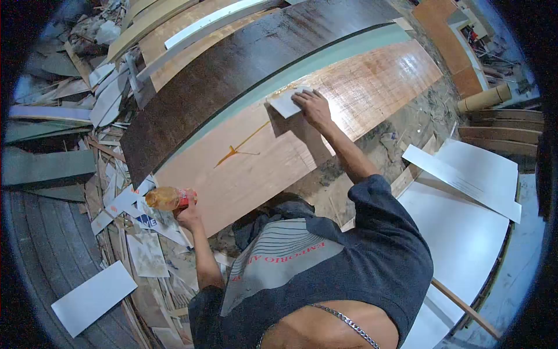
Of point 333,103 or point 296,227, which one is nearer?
point 296,227

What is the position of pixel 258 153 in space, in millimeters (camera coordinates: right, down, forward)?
(-58, -69, 556)

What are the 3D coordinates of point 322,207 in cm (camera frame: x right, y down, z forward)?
(36.5, 25.0, 139.8)

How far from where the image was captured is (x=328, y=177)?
146.5 cm

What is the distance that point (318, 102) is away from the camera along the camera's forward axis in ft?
1.509

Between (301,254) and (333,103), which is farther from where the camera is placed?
(333,103)

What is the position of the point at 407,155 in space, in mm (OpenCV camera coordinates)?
(1268, -198, 1398)

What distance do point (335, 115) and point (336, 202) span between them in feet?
3.290

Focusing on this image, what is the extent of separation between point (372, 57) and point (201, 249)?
100.2 cm

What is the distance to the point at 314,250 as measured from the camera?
29.9 cm

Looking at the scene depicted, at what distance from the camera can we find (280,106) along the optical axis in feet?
1.684

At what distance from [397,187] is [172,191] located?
1726 mm

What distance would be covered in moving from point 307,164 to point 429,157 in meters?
1.745

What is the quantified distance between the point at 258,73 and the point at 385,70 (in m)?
0.552

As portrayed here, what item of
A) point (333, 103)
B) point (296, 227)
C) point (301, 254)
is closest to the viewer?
point (301, 254)

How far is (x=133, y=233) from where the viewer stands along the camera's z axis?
121.9 centimetres

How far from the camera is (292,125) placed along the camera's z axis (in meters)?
0.553

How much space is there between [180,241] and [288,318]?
1.442 metres

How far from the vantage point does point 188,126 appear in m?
0.571

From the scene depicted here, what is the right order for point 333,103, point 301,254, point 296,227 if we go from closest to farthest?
point 301,254 < point 296,227 < point 333,103

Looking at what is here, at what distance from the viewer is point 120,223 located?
3.964 feet

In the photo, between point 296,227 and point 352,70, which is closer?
point 296,227

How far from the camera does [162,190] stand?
0.367 m
